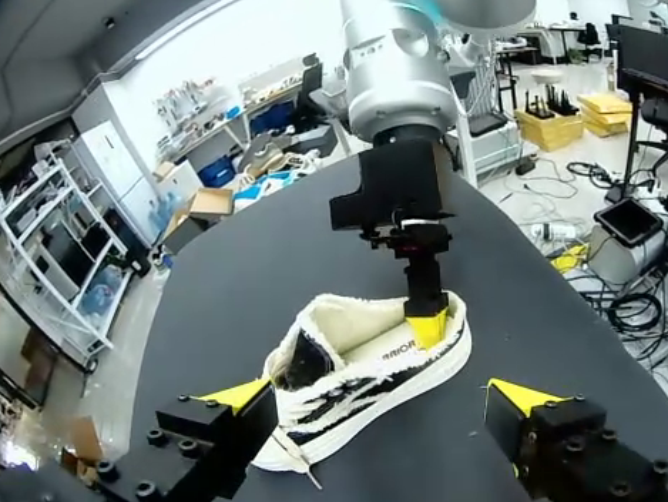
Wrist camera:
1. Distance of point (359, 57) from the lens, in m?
About 0.222 meters.
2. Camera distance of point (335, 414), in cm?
21.3 centimeters from the camera.
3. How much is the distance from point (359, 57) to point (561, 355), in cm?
Around 32.4 centimeters, point to point.
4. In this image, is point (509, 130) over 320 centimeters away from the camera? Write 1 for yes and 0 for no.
0
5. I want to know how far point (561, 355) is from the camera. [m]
The camera is 0.205 meters from point (561, 355).
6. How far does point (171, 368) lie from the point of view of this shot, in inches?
Close to 17.1 inches.
